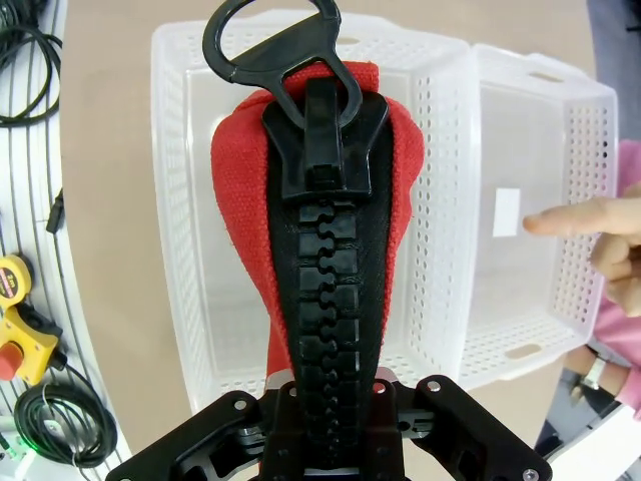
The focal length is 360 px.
Give me the direct distance from the emergency stop button at (x=20, y=346) to pixel (x=88, y=322). A rough figure will do. Write numbers in words.
One hundred eighty millimetres

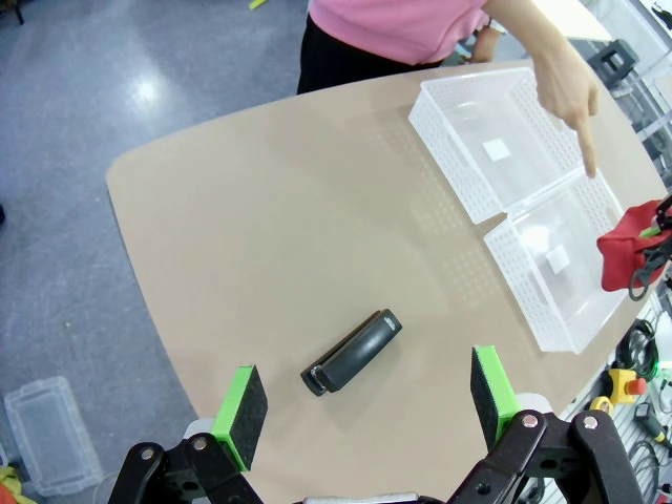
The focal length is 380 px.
Give me the direct distance from pixel (x=569, y=93) to pixel (x=590, y=83). A rough figure will do. Write numbers in words.
Thirty-nine millimetres

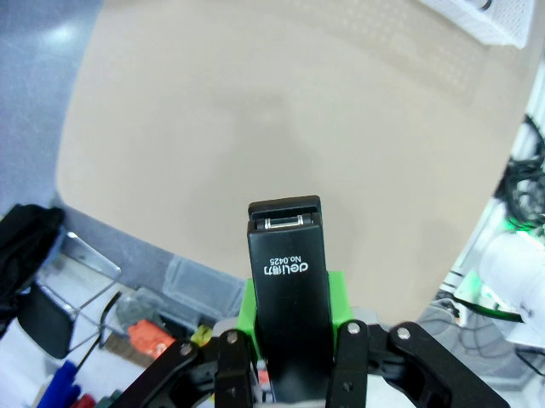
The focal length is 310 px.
Give me the direct distance from the table at (x=255, y=153) to the stapler at (x=290, y=319). A rough figure will do. Write numbers in words.
Two hundred seventy-five millimetres

